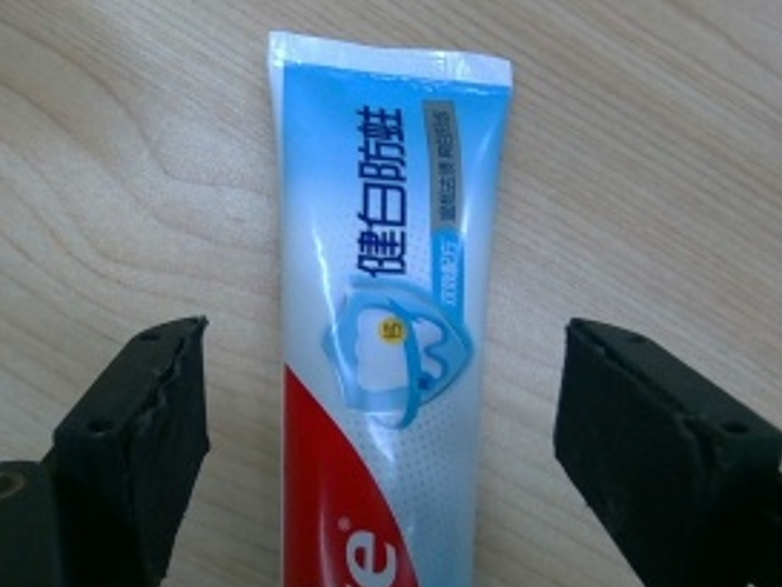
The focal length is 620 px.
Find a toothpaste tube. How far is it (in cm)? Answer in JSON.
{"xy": [391, 113], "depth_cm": 14.3}
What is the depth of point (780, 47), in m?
0.159
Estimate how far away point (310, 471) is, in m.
0.124
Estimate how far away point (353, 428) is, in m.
0.124
